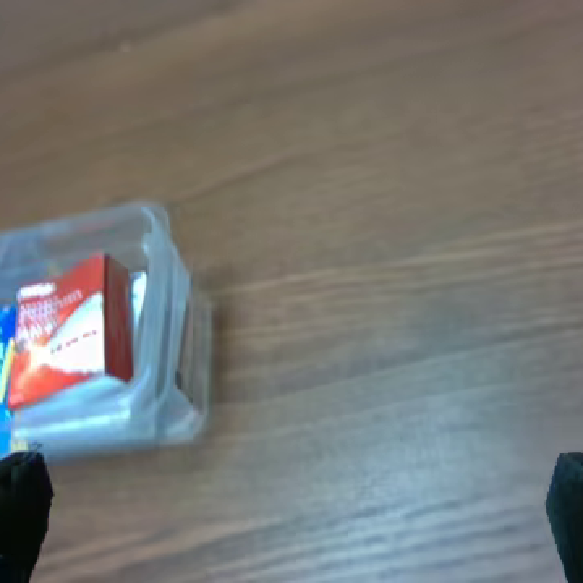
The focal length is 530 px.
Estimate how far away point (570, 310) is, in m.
0.32
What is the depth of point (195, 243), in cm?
43.2
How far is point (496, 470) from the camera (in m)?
0.29
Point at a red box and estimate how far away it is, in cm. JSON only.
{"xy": [72, 348], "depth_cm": 31.3}
